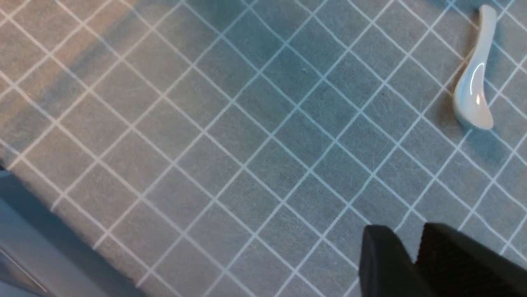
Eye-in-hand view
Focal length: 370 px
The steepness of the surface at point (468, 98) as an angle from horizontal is 15 deg.
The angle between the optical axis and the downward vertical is 11 deg.
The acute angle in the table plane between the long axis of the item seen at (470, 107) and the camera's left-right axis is 75 deg.
